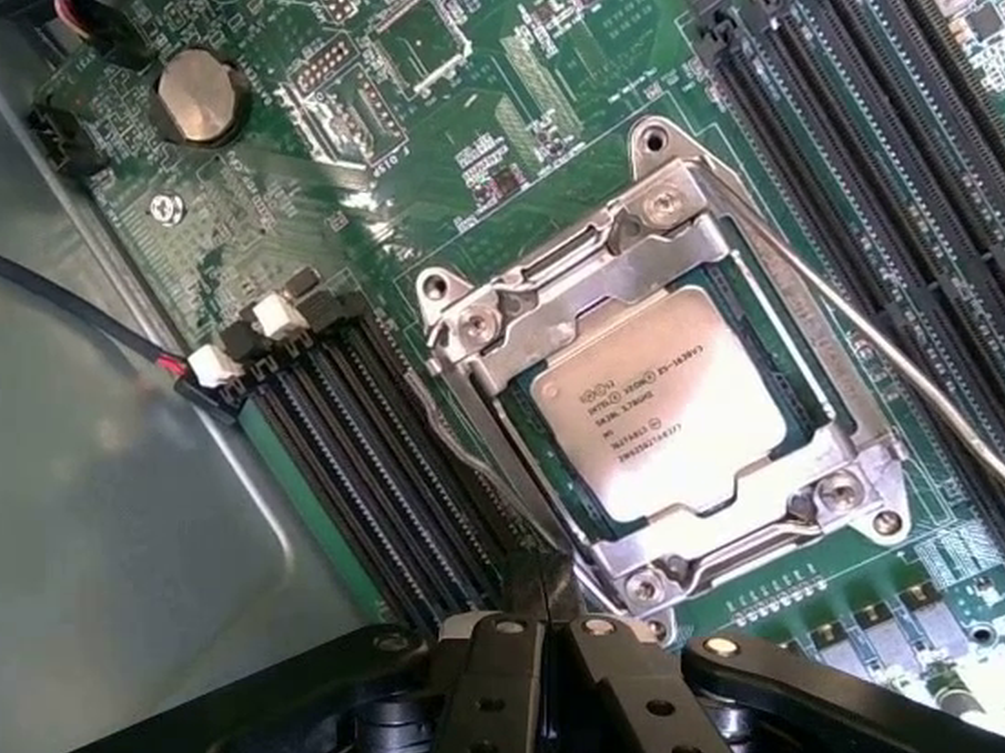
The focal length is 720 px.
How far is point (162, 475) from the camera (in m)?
0.155
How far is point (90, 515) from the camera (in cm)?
13.4
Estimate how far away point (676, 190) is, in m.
0.142
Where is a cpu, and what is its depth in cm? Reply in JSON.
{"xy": [672, 402], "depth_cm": 14.9}
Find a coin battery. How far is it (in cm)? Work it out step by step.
Location: (195, 97)
Edge pixels: (184, 145), (211, 52)
Apparent span = sqrt((211 - 184)^2 + (145 - 52)^2) = 97 px
True span ≈ 2.2 cm
Depth = focal length * true span / apparent span = 720 * 2.2 / 97 = 16.3 cm
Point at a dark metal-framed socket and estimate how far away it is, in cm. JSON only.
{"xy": [477, 324], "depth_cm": 15.8}
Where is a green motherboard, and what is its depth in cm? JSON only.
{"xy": [354, 157], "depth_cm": 16.2}
